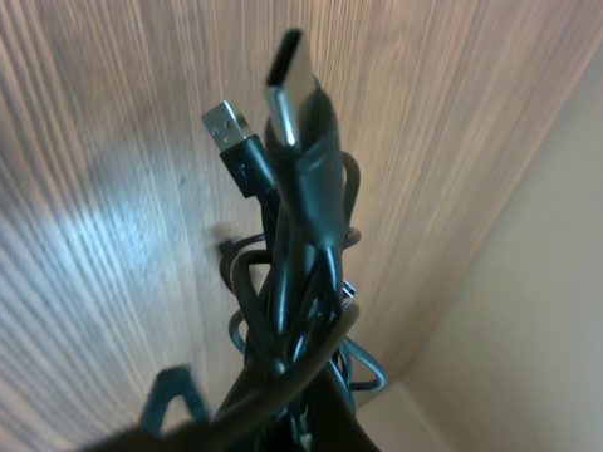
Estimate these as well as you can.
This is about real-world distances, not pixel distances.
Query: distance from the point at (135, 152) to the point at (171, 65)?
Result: 5.0 cm
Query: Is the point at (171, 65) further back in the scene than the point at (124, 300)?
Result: no
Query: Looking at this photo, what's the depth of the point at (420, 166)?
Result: 38.5 cm
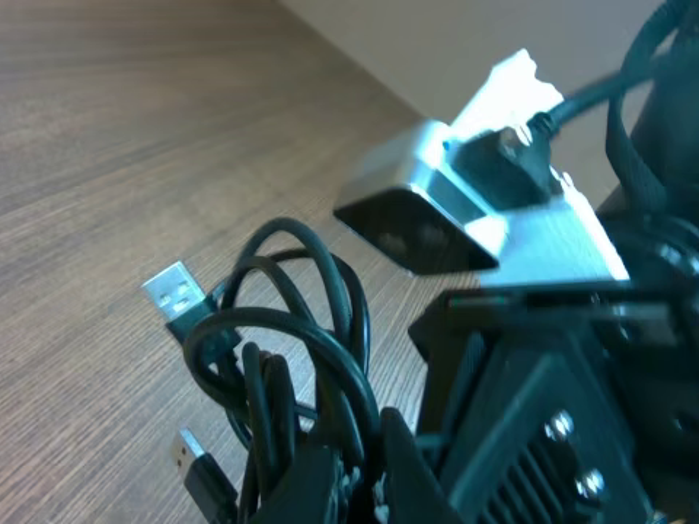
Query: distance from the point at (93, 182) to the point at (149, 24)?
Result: 29.4 cm
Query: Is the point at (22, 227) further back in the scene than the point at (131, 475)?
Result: yes
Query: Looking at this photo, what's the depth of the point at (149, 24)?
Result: 56.7 cm
